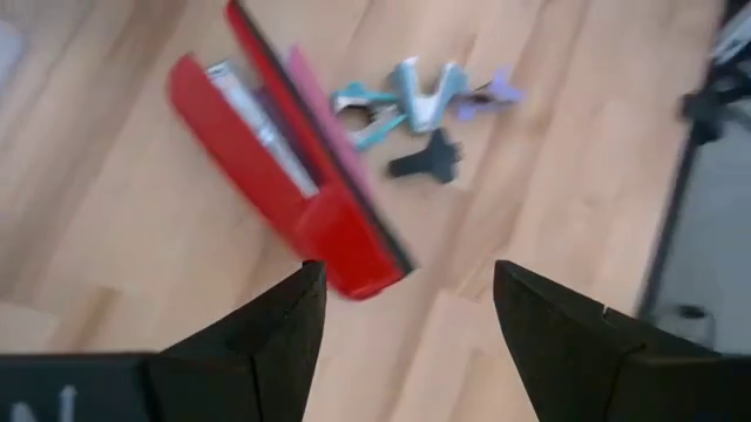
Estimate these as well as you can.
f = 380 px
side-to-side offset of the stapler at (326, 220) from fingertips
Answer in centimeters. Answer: left by 3.7 centimetres
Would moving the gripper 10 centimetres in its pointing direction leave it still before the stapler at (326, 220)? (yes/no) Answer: no
